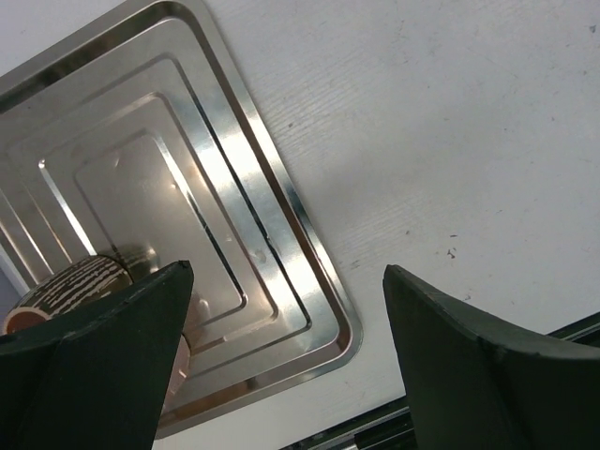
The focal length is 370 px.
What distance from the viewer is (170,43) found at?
293 mm

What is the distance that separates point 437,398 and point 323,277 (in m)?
0.232

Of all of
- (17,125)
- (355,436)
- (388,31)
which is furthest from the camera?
(355,436)

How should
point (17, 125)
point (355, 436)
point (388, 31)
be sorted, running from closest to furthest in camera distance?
point (388, 31), point (17, 125), point (355, 436)

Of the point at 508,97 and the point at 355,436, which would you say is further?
the point at 355,436

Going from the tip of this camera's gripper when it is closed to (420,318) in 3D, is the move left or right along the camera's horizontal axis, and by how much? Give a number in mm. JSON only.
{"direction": "right", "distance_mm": 40}

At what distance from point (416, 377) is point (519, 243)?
0.256 meters

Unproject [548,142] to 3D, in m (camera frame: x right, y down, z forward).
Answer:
(0.202, -0.070, 0.294)

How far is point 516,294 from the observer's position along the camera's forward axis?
32.0cm

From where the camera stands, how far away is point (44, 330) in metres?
0.082

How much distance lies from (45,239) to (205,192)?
0.157m

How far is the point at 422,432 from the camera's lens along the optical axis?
0.345 ft

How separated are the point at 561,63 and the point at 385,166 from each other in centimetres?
15.3

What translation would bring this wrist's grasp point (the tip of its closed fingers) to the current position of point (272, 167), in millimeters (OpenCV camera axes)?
(-16, -68, 154)

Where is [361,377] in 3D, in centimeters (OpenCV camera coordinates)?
(5.9, 13.9, 34.5)

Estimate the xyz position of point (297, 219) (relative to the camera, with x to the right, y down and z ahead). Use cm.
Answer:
(0.0, -0.8, 31.4)

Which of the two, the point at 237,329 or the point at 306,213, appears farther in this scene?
the point at 237,329

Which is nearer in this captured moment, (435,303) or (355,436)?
(435,303)

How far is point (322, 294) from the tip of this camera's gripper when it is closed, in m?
0.185

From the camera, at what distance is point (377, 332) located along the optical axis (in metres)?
0.335

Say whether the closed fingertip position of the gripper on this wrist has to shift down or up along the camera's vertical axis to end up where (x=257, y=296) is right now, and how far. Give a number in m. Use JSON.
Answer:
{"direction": "down", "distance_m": 0.044}

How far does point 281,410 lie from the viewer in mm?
357

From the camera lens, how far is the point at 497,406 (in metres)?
0.064

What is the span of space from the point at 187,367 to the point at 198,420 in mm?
55

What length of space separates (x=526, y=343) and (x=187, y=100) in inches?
11.65

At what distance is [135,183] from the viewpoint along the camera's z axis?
12.49 inches

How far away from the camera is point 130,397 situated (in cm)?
9.9
